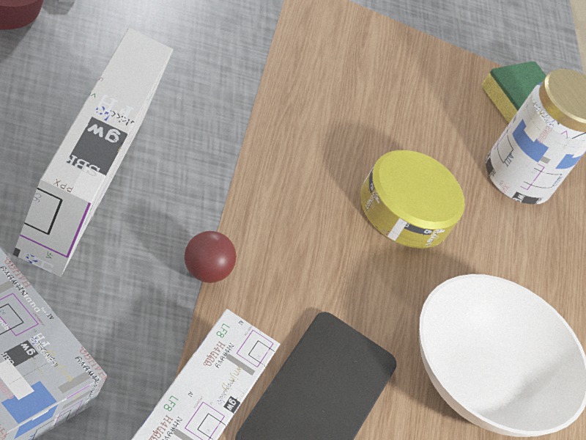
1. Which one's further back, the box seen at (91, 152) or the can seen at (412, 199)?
can
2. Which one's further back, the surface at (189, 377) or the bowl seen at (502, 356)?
bowl seen at (502, 356)
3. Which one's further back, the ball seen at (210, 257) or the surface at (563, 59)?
surface at (563, 59)
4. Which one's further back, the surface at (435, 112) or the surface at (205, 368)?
surface at (435, 112)
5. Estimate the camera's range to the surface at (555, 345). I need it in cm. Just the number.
116.7
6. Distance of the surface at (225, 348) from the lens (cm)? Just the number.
103.2
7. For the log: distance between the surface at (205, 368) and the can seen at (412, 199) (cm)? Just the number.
27.5
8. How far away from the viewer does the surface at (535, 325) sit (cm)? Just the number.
117.6
